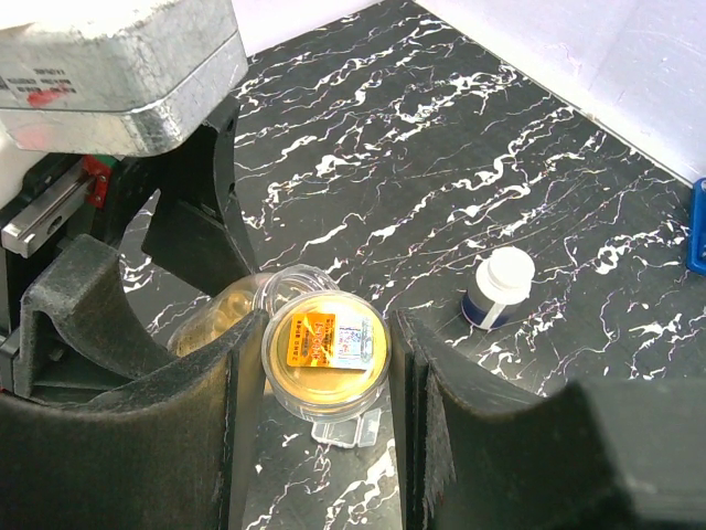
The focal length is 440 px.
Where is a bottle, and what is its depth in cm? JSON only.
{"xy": [501, 284], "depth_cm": 37.5}
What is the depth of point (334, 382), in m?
0.13
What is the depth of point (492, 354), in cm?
42.6
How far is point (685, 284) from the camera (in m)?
0.47
